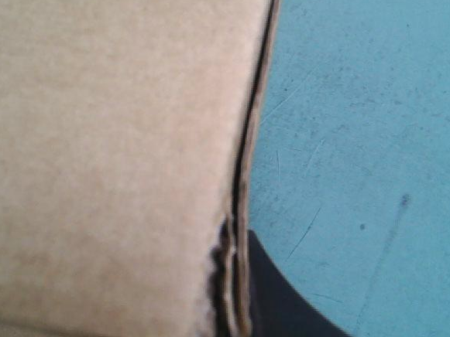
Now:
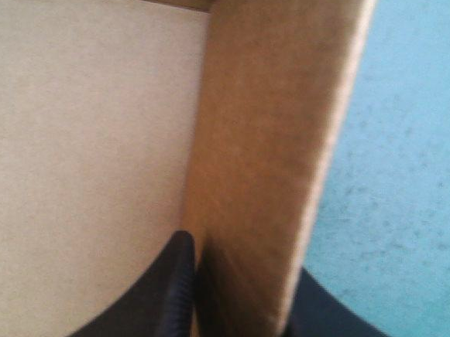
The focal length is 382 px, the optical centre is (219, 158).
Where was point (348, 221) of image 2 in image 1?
[341, 85]
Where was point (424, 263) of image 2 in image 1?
[387, 111]
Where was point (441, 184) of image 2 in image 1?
[392, 68]
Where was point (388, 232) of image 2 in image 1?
[364, 92]
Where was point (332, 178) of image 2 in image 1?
[331, 61]
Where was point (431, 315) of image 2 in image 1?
[395, 143]
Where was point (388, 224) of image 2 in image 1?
[364, 88]
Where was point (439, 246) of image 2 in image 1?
[395, 102]
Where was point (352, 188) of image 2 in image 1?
[342, 67]
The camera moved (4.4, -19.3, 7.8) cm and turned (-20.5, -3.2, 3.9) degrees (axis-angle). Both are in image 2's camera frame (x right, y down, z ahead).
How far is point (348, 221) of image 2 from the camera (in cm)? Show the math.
Match in image 1: (341, 85)
Lens distortion: small
Corrected for the turn = (341, 85) rotated by (20.5, 3.2, -3.9) degrees = (375, -89)
Disparity in y = -89 - 221 = -310 px
Pixels from centre = -89 - 158 = -247 px
Depth = (focal length * move down - pixels from centre * move ahead) / disparity = (382 * (-19.3) - (-247) * 7.8) / (-310) = (-7372.6 - (-1926.6)) / (-310) = -5446 / (-310) = 17.6 cm
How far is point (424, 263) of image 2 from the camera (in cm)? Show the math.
Match in image 1: (387, 111)
Lens distortion: small
Corrected for the turn = (387, 111) rotated by (20.5, 3.2, -3.9) degrees = (428, -60)
Disparity in y = -60 - 263 = -323 px
Pixels from centre = -60 - 158 = -218 px
Depth = (focal length * move down - pixels from centre * move ahead) / disparity = (382 * (-19.3) - (-218) * 7.8) / (-323) = (-7372.6 - (-1700.4)) / (-323) = -5672.2 / (-323) = 17.6 cm
